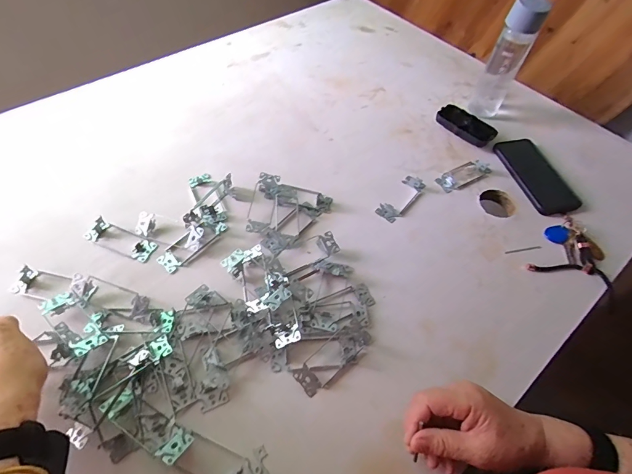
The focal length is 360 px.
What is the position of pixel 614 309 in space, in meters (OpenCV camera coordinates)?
(0.410, 0.100, 0.493)

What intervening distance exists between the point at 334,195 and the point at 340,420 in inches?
12.95

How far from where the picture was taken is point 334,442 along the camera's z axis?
393mm

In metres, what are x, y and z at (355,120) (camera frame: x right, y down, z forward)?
(0.075, -0.221, 0.684)

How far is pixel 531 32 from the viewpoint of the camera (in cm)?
54.3

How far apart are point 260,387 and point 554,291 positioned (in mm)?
405

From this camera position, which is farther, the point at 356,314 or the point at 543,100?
the point at 543,100

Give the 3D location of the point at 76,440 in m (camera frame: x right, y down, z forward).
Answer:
(-0.244, 0.207, 0.365)

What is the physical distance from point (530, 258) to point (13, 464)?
0.595 meters

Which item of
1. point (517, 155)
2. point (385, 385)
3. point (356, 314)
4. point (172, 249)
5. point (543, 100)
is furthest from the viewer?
point (543, 100)

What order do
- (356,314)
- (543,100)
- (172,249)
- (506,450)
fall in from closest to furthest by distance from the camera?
(506,450)
(356,314)
(172,249)
(543,100)

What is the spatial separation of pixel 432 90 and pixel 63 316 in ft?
2.398

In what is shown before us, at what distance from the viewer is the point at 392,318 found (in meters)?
0.465

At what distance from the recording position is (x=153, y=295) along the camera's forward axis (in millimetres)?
479

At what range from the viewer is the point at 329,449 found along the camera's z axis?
0.390 meters

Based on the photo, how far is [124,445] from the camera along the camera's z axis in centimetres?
38.2

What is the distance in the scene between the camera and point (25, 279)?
47.3 centimetres

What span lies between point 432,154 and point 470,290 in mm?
258

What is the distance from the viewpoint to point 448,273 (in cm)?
49.9

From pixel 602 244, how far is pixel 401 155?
0.335 metres

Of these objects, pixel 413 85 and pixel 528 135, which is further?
pixel 413 85

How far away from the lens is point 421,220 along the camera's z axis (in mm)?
553

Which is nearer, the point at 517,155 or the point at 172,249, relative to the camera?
the point at 172,249
